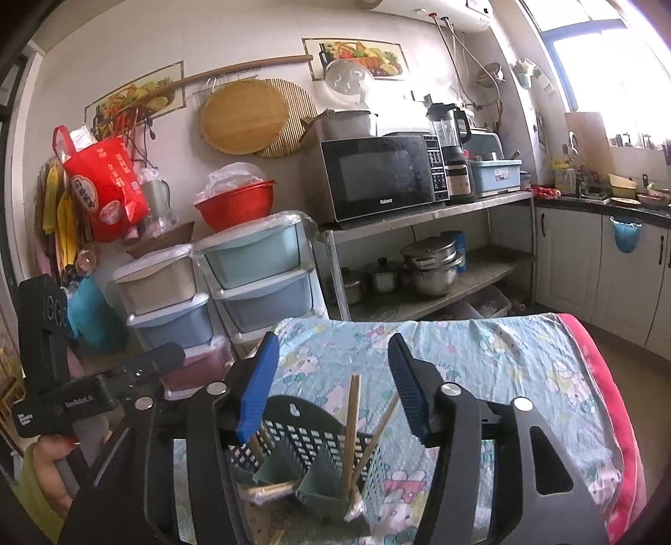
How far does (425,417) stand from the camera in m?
0.069

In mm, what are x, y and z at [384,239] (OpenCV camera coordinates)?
(243, -173, 1203)

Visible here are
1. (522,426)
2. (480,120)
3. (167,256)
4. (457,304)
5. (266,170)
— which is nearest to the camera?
(522,426)

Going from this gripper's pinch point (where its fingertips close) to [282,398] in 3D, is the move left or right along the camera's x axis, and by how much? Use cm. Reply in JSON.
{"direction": "left", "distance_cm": 5.1}

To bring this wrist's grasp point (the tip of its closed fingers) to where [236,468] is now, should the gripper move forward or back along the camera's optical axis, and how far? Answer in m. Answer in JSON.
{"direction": "forward", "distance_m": 0.067}

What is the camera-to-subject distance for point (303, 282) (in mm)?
806

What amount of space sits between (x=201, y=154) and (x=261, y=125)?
10.80 inches

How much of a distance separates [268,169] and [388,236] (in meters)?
0.633

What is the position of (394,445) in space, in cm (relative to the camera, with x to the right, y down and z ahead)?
(8.4, 23.5, 29.2)

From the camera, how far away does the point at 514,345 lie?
39.1 centimetres

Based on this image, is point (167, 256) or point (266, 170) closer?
point (167, 256)

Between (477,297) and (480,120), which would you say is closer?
(477,297)

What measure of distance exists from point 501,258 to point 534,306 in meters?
0.354

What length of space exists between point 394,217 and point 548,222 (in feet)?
3.123

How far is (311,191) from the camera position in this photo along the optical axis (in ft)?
3.052

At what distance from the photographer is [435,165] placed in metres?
0.835

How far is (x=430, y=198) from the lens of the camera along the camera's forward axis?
856 mm

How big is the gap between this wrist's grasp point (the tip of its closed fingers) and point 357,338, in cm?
46.9

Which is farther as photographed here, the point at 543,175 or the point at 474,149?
the point at 543,175

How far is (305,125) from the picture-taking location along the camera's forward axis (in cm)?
79.4

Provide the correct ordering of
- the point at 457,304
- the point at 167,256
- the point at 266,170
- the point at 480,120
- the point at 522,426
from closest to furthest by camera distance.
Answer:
the point at 522,426
the point at 167,256
the point at 266,170
the point at 457,304
the point at 480,120

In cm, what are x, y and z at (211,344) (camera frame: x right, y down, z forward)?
(-40.9, 23.2, 77.9)

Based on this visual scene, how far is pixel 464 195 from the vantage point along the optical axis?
2.929 feet

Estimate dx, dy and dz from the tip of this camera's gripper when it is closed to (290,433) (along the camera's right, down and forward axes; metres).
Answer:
(-0.049, 0.140, 0.116)

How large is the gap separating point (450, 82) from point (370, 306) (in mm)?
1440

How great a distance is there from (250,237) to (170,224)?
299 mm

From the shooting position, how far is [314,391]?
1.443 ft
